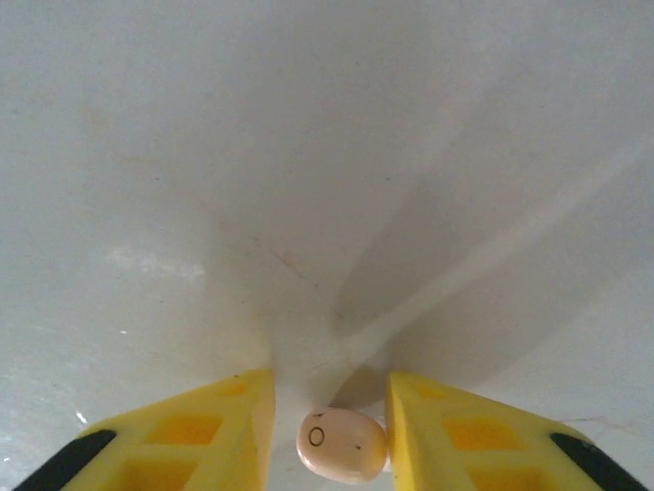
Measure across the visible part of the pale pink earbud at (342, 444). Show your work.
Physical size ≈ 2.1 cm
Endpoints: (299, 430), (388, 460)
Size in the image = √((388 − 299)² + (460 − 430)²) = 94 px
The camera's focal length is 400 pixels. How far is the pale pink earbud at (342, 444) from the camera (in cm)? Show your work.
Depth = focal length × physical size / size in the image = 400 × 2.1 / 94 = 8.9 cm
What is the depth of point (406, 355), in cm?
9.3
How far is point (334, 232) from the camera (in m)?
0.082
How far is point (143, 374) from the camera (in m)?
0.098
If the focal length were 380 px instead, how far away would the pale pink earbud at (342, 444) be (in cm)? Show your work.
Depth = focal length × physical size / size in the image = 380 × 2.1 / 94 = 8.5 cm
